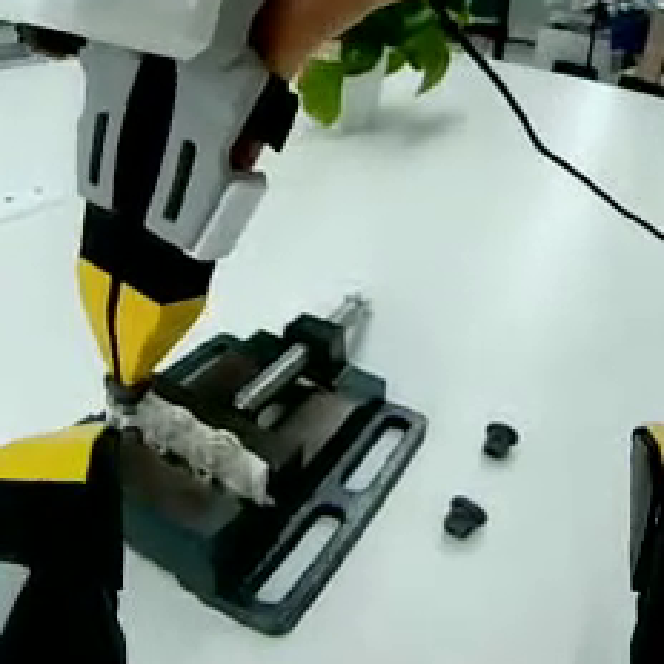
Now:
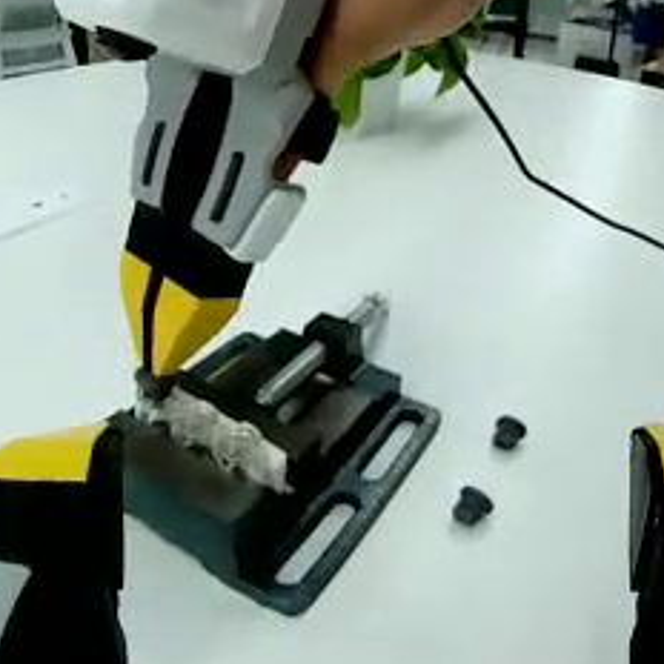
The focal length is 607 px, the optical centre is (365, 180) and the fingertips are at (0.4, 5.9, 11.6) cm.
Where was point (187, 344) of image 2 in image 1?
[154, 349]
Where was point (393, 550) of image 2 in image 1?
[380, 564]
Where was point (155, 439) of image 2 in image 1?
[129, 447]
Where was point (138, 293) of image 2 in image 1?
[101, 296]
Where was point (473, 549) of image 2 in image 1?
[464, 562]
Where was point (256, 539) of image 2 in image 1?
[235, 554]
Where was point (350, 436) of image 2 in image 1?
[334, 444]
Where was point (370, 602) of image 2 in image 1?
[358, 618]
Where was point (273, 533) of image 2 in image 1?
[254, 548]
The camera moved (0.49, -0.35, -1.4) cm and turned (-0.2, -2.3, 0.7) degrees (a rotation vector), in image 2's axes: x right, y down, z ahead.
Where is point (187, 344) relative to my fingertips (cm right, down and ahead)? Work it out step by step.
Same point in image 1: (154, 349)
Lens distortion: too large to triangulate
Estimated depth ~ 21.8 cm
Right of the camera ~ -6.8 cm
Down from the camera ~ 6.3 cm
From the fingertips = (right, down, depth) - fingertips = (-6.8, 6.3, 21.8) - (0.4, 5.9, 11.6) = (-7.2, 0.4, 10.2) cm
Would closing now pinch that exact spot? no
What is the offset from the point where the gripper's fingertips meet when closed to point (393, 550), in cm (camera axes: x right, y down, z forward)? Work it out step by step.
Same point in image 1: (380, 564)
Lens distortion: large, but it mostly cancels out here
Without the rotation = (380, 564) rotated by (0.2, 2.3, -0.7) degrees = (409, 561)
Parallax in x = 409 - 393 = 16 px
Pixels from centre = 409 - 365 = 44 px
Depth = (focal length * move right - pixels from centre * move ahead) / parallax = (607 * 0.49 - 44 * (-1.4)) / 16 = (297.43 - (-61.6)) / 16 = 359.03 / 16 = 22.4 cm
Right of the camera ~ 1.2 cm
Down from the camera ~ 15.8 cm
From the fingertips = (right, down, depth) - fingertips = (1.2, 15.8, 22.4) - (0.4, 5.9, 11.6) = (0.8, 9.9, 10.8) cm
Would closing now pinch that exact spot? no
